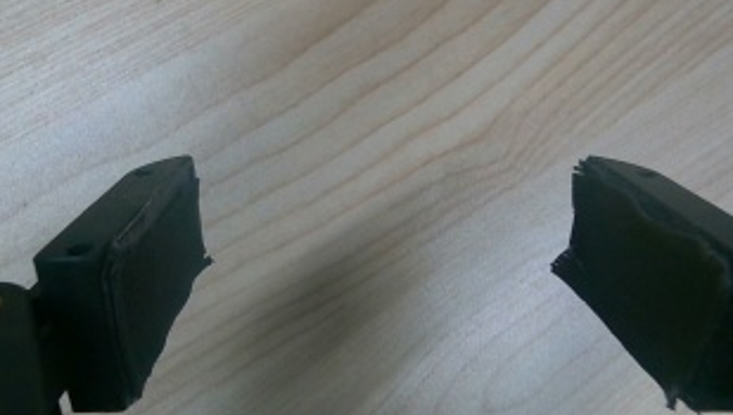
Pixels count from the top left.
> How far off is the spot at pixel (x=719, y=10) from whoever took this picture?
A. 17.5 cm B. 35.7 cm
A
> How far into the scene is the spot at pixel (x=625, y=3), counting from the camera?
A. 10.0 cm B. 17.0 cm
B
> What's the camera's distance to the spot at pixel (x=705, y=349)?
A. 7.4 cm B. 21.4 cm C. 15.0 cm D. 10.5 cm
A
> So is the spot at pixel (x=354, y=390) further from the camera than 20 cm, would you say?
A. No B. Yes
A
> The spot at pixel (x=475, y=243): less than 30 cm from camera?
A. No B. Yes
B
